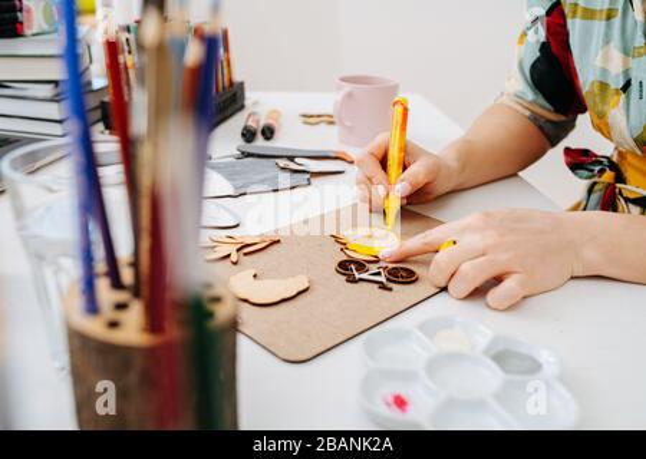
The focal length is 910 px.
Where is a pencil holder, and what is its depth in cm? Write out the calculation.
Position in the image: (147, 365)
Opposite edges: (69, 343), (234, 389)
Size in pixels = sqrt((234 - 69)^2 + (389 - 343)^2) = 171 px
True size ≈ 10.8 cm
Distance from the camera = focal length * true size / size in pixels = 910 * 10.8 / 171 = 57.5 cm
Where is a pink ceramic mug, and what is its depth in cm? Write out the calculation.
Position in the image: (363, 108)
Opposite edges: (349, 144), (375, 76)
Size in pixels = sqrt((375 - 349)^2 + (144 - 76)^2) = 73 px
True size ≈ 9.3 cm
Distance from the camera = focal length * true size / size in pixels = 910 * 9.3 / 73 = 115.9 cm
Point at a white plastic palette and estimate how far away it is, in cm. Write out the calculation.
Position in the image: (461, 380)
Opposite edges: (369, 369), (570, 395)
Size in pixels = sqrt((570 - 369)^2 + (395 - 369)^2) = 203 px
True size ≈ 15.3 cm
Distance from the camera = focal length * true size / size in pixels = 910 * 15.3 / 203 = 68.6 cm
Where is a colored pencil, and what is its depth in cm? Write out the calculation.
Position in the image: (227, 59)
Opposite edges: (224, 27), (228, 88)
Size in pixels = sqrt((228 - 224)^2 + (88 - 27)^2) = 61 px
True size ≈ 8.7 cm
Distance from the camera = focal length * true size / size in pixels = 910 * 8.7 / 61 = 129.8 cm
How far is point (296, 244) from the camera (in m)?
0.876
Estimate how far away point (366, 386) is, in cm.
67.8
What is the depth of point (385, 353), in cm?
71.8
